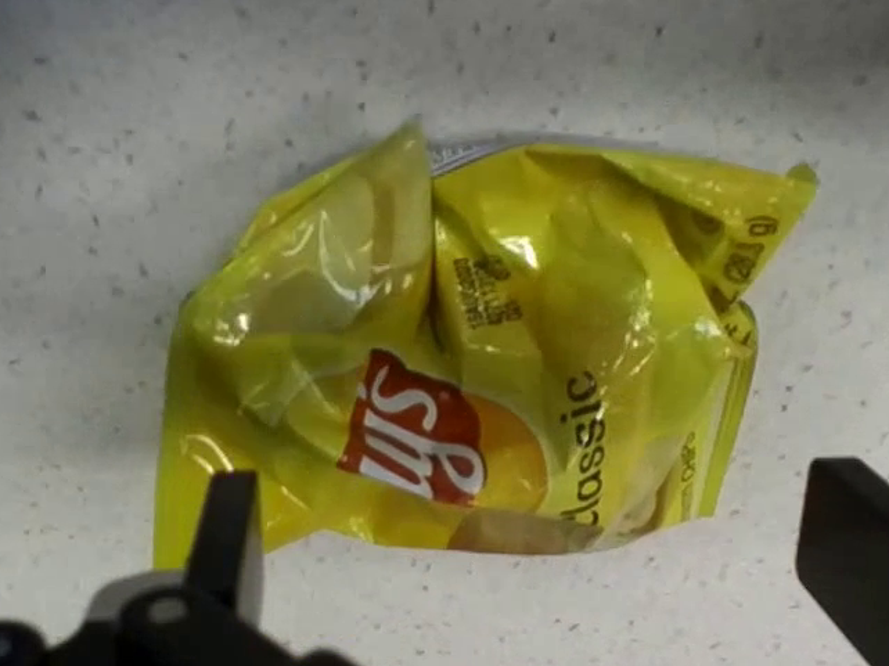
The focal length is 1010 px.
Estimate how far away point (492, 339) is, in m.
0.229
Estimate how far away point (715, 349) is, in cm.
21.8
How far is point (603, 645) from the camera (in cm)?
34.2
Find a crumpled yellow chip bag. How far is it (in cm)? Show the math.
Location: (472, 362)
Edge pixels: (461, 549), (505, 145)
Size in the image = √((505 - 461)² + (549 - 145)²) = 406 px
Real size ≈ 9.5 cm
Depth = focal length · real size / size in the image = 1010 · 9.5 / 406 = 23.6 cm
